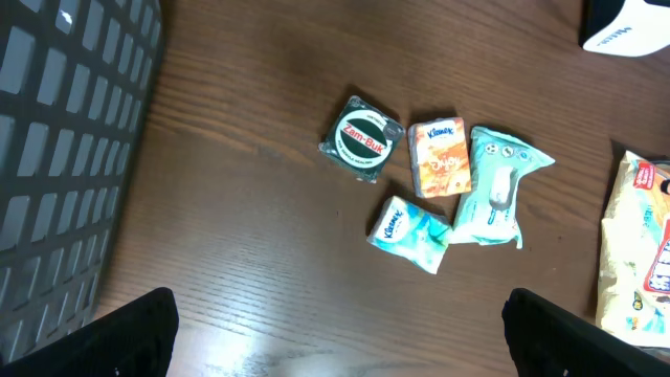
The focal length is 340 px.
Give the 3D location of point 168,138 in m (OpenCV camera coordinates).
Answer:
(-0.162, -0.048, 0.323)

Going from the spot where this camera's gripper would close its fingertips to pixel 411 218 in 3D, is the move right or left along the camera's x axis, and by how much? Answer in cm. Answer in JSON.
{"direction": "right", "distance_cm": 7.2}

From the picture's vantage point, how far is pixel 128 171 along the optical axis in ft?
0.985

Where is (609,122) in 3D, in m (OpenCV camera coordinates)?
(0.315, -0.078, 0.388)

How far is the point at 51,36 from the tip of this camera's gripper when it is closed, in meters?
0.175

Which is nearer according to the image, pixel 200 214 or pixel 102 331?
pixel 102 331

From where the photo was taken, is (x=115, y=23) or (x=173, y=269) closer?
(x=115, y=23)

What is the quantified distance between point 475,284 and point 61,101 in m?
0.381

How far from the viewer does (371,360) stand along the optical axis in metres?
0.353

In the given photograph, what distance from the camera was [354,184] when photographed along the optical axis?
348 millimetres

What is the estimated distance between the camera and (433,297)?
0.362m

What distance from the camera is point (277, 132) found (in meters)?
0.337

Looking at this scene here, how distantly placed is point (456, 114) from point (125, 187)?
33.2 centimetres

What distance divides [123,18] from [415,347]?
1.252 ft

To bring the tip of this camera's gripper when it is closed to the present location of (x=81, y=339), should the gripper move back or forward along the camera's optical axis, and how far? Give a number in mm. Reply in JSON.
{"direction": "back", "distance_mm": 28}

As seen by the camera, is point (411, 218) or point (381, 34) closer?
point (411, 218)

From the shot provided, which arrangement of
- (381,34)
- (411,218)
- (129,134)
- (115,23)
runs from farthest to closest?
(381,34) → (411,218) → (129,134) → (115,23)

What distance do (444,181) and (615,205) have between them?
0.216m

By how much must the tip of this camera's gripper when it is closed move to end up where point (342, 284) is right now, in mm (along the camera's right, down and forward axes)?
(6, 64, 253)

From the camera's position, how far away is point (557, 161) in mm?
380

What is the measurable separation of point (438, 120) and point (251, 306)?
0.846ft

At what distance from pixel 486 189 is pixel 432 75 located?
13.0cm

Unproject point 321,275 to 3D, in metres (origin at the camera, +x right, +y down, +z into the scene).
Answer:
(-0.016, 0.088, 0.345)

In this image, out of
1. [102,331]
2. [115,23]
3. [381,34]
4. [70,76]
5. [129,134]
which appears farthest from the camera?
[381,34]

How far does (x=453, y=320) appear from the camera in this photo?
0.365m

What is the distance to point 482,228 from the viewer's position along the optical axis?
0.331 meters

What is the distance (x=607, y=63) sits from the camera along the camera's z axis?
0.387m
